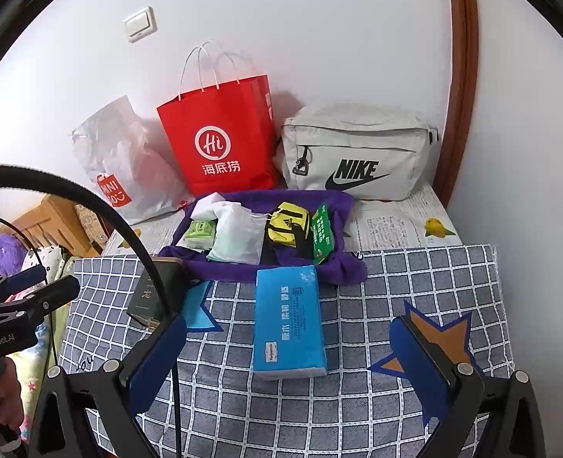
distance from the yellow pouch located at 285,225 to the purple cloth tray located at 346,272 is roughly 15cm
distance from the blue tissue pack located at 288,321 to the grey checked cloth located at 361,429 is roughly 18cm
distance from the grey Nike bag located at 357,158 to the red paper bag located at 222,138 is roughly 29cm
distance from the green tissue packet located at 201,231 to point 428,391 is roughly 44cm
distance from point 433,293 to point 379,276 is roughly 10cm
